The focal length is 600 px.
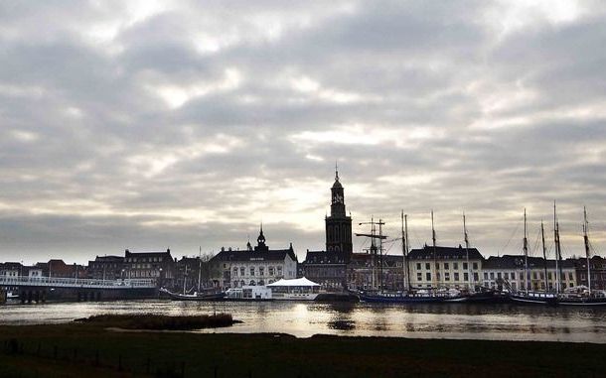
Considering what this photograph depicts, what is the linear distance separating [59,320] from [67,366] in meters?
50.6

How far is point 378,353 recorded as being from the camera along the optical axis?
40562mm

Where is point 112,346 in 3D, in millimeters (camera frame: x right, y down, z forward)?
(-13781, 11442, 43125)

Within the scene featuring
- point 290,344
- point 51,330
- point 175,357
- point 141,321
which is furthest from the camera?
point 141,321

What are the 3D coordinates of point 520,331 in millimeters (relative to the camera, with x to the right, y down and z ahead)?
(22197, 14628, 60875)

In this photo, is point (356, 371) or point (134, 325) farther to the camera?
point (134, 325)

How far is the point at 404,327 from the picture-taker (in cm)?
6681

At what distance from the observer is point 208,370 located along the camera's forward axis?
33.3m

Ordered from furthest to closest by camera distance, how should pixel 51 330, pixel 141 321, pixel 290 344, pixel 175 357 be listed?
pixel 141 321
pixel 51 330
pixel 290 344
pixel 175 357

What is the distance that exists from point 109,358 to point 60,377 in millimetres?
8149

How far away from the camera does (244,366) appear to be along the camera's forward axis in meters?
35.2

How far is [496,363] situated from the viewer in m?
36.2

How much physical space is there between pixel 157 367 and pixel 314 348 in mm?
13323

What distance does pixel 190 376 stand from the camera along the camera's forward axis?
31.4 metres

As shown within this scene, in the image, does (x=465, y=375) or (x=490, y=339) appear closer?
(x=465, y=375)

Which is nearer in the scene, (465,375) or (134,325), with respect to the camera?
(465,375)

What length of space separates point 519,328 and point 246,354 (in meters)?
37.2

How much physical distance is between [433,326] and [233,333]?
24.6 meters

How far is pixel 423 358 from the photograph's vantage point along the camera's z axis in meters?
38.1

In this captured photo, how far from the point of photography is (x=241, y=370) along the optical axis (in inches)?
1334

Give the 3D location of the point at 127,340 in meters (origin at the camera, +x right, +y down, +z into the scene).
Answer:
(-13.93, 12.07, 47.28)

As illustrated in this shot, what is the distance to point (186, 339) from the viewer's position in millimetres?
49031

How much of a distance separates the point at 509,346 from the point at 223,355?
21.2 m
